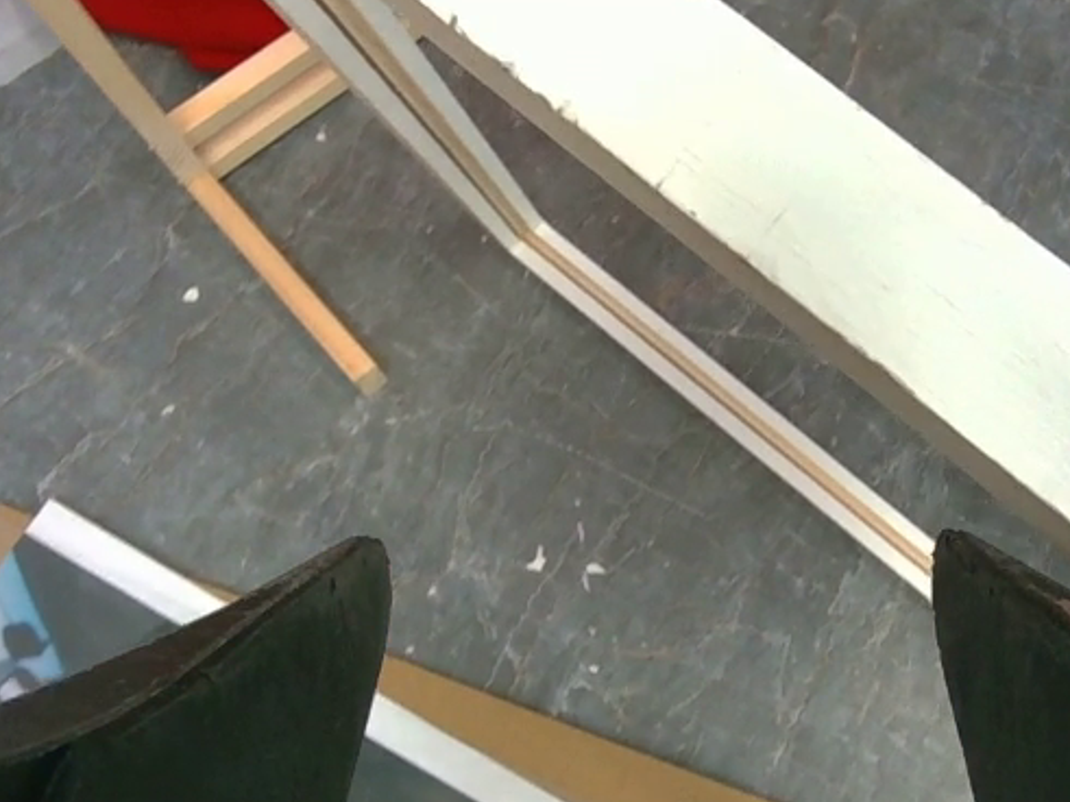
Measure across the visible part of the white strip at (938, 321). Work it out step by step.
True size ≈ 2.2 cm
Opposite edges: (882, 394), (1012, 225)
Apparent size = √((1012 − 882)² + (394 − 225)²) = 213 px
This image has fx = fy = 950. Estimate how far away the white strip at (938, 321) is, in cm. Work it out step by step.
Depth = focal length × true size / apparent size = 950 × 2.2 / 213 = 9.8 cm
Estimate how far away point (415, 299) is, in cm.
43.7
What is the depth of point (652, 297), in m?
0.44
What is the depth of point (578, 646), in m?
0.40
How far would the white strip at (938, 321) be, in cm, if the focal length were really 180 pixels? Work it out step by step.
Depth = focal length × true size / apparent size = 180 × 2.2 / 213 = 1.9 cm
